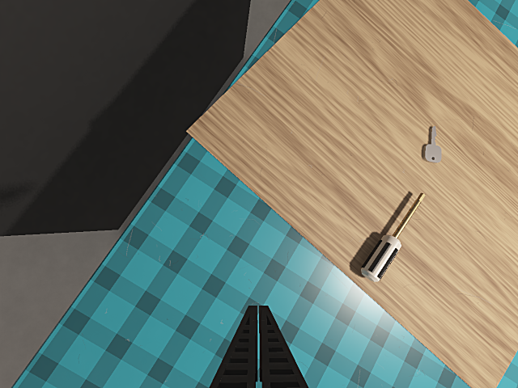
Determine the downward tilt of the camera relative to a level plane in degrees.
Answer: 80 deg
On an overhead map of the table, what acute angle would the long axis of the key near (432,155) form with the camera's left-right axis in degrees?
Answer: 82 deg
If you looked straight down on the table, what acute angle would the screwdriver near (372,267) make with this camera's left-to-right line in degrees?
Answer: 52 deg
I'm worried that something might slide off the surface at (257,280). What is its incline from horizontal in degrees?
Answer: 0 deg
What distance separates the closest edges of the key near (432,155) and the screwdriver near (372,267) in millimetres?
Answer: 44 mm
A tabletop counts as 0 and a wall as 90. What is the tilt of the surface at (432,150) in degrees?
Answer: 0 deg
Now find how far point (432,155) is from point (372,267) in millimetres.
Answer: 159 mm
